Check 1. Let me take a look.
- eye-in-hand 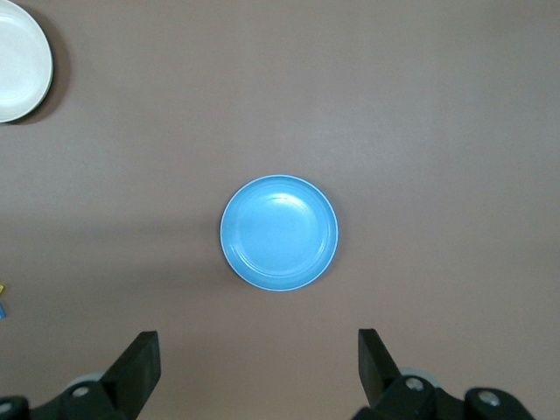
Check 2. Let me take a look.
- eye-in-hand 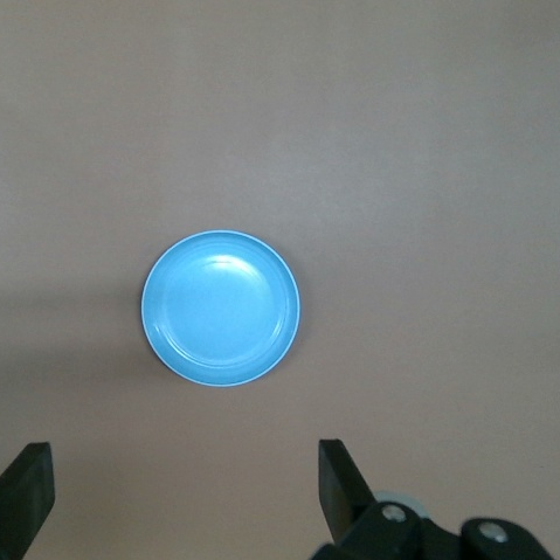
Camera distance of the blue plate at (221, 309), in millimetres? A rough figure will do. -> 582 millimeters
